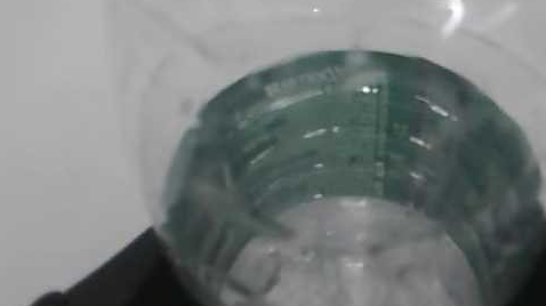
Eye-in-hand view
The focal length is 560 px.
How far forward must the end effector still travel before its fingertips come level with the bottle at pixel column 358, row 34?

Something like 5.6 inches.

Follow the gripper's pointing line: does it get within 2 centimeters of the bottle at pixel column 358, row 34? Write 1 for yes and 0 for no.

1

